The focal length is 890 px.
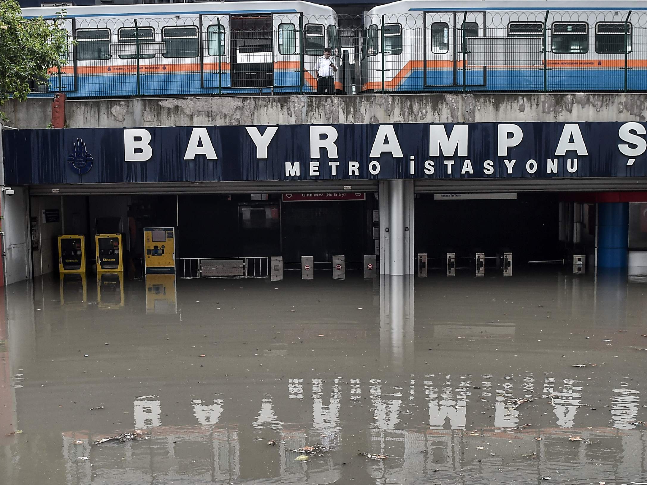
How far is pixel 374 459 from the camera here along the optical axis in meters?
7.41

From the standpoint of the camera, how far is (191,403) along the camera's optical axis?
30.6 feet

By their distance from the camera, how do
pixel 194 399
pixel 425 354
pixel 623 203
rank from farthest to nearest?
pixel 623 203, pixel 425 354, pixel 194 399

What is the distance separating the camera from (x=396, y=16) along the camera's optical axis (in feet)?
80.3

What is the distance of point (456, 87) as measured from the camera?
24.4 meters

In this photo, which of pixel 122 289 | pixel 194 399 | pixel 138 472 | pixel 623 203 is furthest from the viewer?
pixel 623 203

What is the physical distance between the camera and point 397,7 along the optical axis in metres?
24.4

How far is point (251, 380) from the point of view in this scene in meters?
10.5

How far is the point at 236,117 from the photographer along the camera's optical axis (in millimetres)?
23180

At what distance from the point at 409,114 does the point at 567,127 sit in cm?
393

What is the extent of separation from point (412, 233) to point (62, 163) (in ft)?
29.5

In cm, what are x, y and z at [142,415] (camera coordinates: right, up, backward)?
(-183, -175, -889)

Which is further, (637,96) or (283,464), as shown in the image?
(637,96)

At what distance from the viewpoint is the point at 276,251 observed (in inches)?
1060

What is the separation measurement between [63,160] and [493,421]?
641 inches

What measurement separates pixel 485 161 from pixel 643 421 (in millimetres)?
13910

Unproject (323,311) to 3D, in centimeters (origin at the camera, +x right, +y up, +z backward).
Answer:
(0, -131, -1685)

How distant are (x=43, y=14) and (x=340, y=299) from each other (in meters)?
12.6

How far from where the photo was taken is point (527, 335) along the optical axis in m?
13.6

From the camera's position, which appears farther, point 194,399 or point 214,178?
point 214,178

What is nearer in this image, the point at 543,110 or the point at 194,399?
the point at 194,399

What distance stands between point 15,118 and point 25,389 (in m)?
15.7

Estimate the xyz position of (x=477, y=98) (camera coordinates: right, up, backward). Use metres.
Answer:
(3.89, 3.64, -22.73)
